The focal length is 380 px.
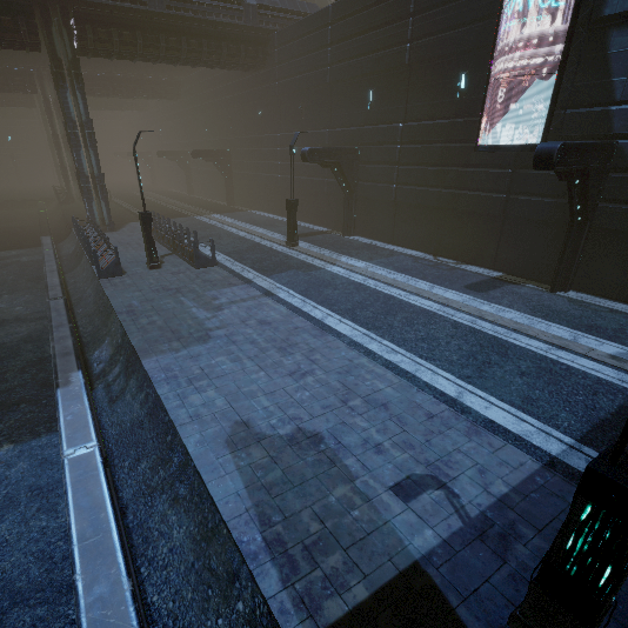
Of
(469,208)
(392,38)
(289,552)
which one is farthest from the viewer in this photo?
(392,38)

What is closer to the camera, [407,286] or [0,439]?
[0,439]

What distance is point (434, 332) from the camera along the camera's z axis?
1125 cm

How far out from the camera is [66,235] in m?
27.1

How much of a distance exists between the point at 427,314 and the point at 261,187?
79.1 ft

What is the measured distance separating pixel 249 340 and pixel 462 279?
9716 mm

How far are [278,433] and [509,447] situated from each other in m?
4.20

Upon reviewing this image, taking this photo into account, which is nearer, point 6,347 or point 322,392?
point 322,392

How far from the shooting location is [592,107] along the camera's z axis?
1345cm

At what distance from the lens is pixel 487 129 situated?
52.2 feet

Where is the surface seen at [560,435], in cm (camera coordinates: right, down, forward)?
(457, 229, 722)

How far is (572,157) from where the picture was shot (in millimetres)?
11457

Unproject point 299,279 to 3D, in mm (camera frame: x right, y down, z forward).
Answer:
(-661, -1411, 15765)

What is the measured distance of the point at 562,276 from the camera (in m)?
14.4

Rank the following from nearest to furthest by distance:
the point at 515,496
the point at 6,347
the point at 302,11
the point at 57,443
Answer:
the point at 515,496, the point at 57,443, the point at 6,347, the point at 302,11

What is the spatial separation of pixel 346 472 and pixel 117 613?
3.69m

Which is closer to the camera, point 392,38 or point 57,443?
point 57,443

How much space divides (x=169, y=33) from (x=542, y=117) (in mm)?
21622

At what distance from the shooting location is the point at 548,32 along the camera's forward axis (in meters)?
13.7

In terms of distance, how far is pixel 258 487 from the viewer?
19.2ft

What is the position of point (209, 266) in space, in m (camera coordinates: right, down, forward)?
(-4.89, -2.18, 17.37)

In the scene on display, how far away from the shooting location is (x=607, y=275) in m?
13.8

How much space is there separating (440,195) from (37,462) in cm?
1811
